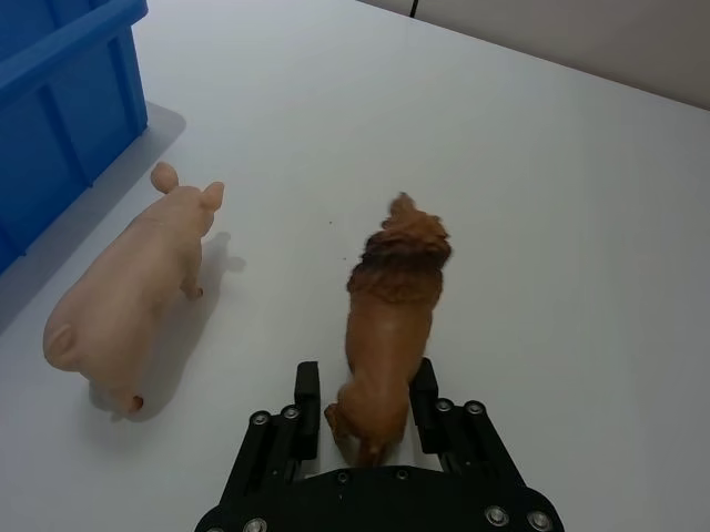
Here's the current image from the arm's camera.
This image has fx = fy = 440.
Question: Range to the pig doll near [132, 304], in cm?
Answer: 13.8 cm from the camera.

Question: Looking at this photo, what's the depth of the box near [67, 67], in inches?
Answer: It's 6.8 in away.

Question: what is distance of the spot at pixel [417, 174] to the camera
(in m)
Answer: Maybe 0.272 m.

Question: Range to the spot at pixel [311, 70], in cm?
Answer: I'd say 32.3 cm.

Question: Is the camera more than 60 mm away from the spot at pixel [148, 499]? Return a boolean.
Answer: True

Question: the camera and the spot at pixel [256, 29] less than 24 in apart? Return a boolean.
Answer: True

